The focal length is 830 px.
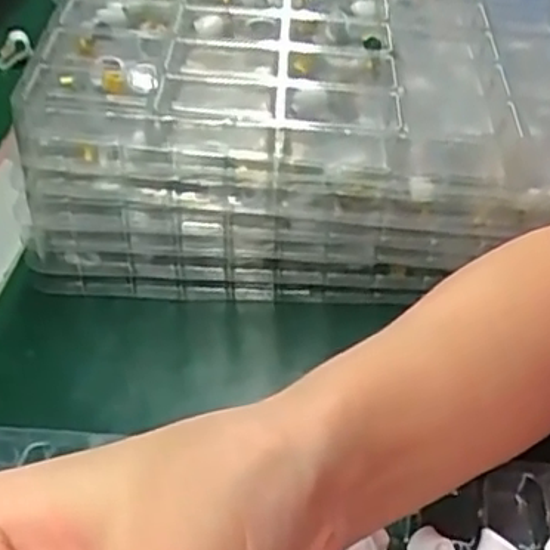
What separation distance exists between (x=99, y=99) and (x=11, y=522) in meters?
0.293

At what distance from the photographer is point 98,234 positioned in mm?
419

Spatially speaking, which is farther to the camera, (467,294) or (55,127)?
(55,127)

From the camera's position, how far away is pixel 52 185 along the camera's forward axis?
0.404 metres

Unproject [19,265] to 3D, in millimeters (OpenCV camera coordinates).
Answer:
(-127, -4, 429)

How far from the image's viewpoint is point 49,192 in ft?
1.331

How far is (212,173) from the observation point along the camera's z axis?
400 millimetres

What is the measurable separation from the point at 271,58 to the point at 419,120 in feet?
0.296

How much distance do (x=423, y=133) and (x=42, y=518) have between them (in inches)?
12.04

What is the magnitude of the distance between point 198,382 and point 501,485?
0.502ft

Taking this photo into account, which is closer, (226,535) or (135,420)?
(226,535)

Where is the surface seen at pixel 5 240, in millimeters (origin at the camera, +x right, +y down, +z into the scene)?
(-132, -16, 424)

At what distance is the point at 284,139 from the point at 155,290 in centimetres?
10.5

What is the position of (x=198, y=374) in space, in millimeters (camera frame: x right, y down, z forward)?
(-36, 47, 393)

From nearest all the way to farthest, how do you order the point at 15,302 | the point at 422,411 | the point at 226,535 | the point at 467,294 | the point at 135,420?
the point at 226,535 → the point at 422,411 → the point at 467,294 → the point at 135,420 → the point at 15,302

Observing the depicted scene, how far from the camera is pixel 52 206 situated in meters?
0.410

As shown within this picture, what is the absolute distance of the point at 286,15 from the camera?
1.580 ft

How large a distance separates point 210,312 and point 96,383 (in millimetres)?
77

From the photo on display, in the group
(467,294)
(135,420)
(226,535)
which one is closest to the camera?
(226,535)

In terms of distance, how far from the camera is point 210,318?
440mm

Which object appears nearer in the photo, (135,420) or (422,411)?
(422,411)

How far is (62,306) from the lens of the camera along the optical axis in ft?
1.419

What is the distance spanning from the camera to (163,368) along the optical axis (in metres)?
0.393
